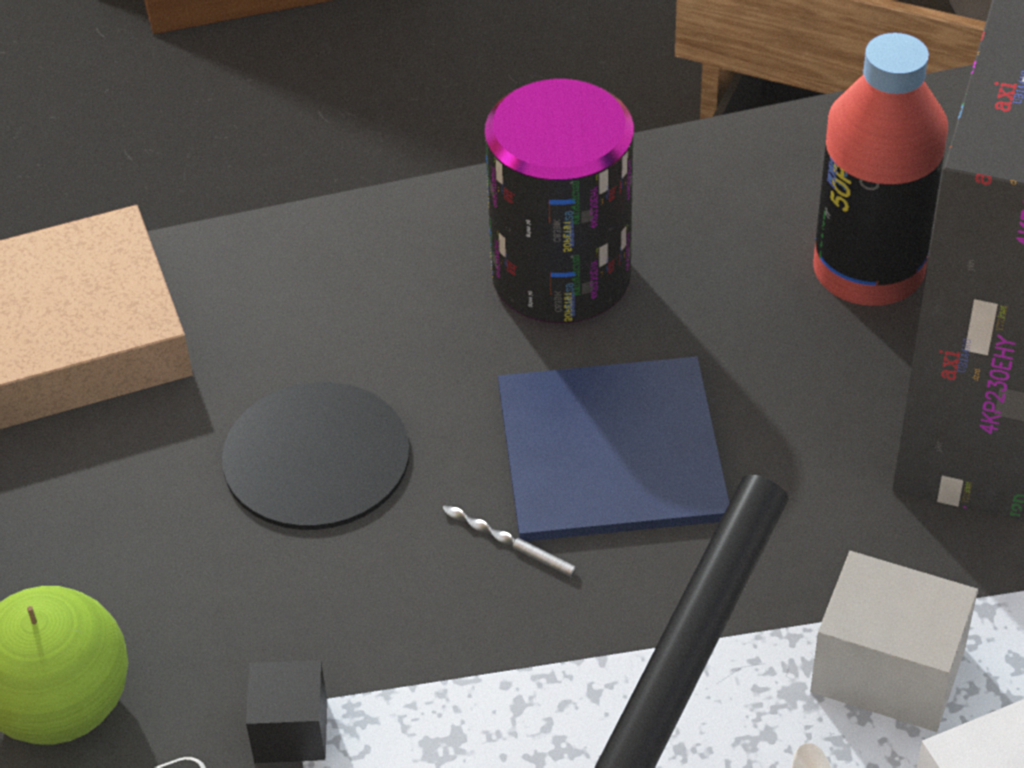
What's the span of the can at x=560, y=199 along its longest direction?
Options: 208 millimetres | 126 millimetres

126 millimetres

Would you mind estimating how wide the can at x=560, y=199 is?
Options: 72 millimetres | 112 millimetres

72 millimetres

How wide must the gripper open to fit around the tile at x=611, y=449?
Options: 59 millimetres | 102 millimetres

102 millimetres

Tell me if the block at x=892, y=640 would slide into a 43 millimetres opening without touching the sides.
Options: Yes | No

No

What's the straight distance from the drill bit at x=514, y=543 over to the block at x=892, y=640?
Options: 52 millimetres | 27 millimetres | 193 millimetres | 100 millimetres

193 millimetres

